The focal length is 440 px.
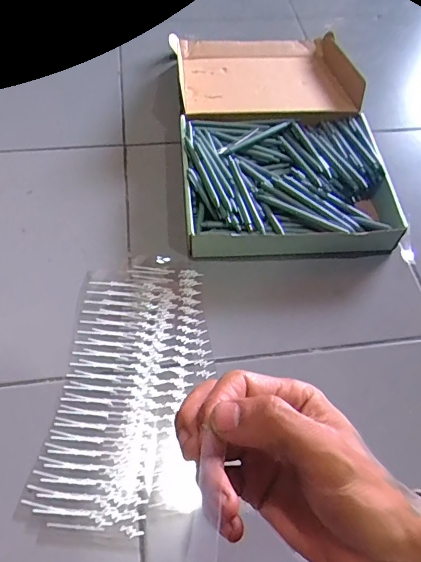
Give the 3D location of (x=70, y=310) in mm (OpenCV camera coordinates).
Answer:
(-182, 38, 565)

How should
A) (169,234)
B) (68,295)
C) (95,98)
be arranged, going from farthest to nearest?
(95,98) > (169,234) > (68,295)

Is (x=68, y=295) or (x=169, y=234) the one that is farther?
(x=169, y=234)

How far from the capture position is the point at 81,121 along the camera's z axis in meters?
0.756

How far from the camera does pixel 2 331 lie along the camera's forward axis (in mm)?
545

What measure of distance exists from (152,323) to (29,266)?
191 mm

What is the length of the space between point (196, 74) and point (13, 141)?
344mm

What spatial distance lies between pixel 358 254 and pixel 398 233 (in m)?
0.060

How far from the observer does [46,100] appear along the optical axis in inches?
30.95

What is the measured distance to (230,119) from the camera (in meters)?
0.711

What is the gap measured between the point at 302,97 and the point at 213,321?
424mm

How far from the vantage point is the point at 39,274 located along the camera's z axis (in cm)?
59.1

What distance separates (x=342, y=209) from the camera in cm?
62.1

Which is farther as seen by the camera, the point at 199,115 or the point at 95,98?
the point at 95,98

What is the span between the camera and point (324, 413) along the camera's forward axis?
23.2cm

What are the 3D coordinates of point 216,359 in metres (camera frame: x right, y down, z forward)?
(0.008, 0.097, 0.537)

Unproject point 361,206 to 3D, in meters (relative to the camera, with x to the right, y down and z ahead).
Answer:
(0.216, -0.107, 0.624)

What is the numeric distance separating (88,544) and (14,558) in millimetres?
73

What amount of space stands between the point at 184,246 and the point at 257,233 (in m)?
0.107

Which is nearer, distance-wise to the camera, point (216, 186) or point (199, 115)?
point (216, 186)

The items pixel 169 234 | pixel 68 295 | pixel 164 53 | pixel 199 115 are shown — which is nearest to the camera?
pixel 68 295

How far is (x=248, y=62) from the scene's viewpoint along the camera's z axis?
840 mm

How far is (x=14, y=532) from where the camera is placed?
0.437m
